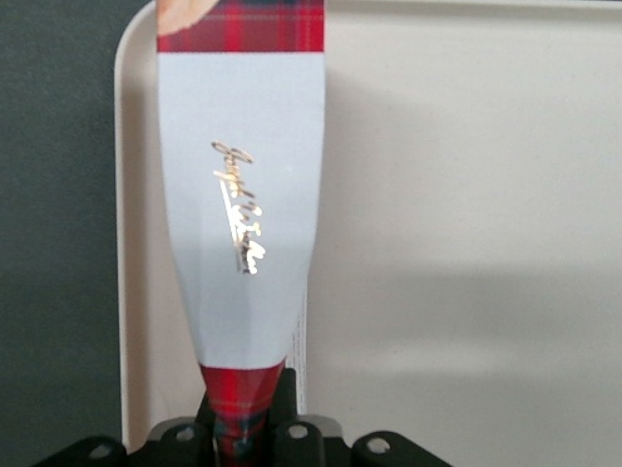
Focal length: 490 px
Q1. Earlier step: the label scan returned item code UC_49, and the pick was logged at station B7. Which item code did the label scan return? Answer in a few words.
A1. UC_49

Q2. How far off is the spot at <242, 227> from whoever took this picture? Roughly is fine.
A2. approx. 12 cm

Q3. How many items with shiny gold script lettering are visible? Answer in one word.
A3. One

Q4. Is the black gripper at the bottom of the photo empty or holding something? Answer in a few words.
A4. Holding something

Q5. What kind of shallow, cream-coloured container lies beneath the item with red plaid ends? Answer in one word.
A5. Tray

